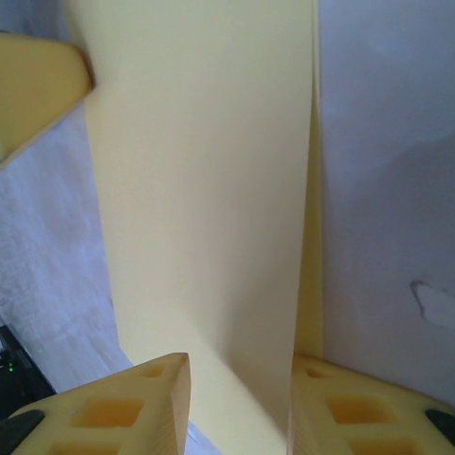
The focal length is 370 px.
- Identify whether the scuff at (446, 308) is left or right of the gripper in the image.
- Hmm, right.
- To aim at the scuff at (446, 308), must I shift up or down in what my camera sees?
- Nudge it up.
